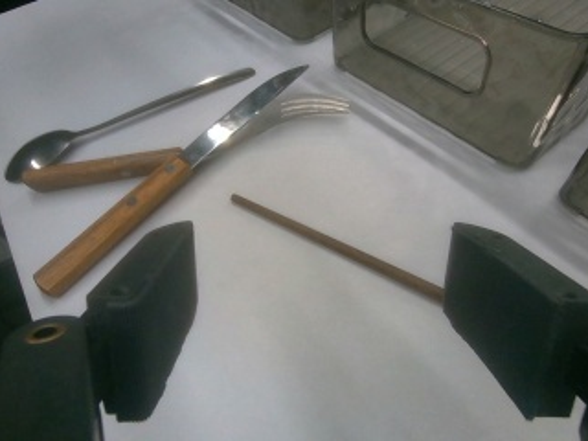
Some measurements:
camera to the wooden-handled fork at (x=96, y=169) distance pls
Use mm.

234

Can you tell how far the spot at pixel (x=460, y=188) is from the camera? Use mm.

214

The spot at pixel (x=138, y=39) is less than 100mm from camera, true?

Nope.

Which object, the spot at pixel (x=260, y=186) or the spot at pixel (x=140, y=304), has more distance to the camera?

spot at pixel (x=260, y=186)

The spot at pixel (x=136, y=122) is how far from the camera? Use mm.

276

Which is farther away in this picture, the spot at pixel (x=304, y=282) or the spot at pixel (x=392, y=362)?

spot at pixel (x=304, y=282)

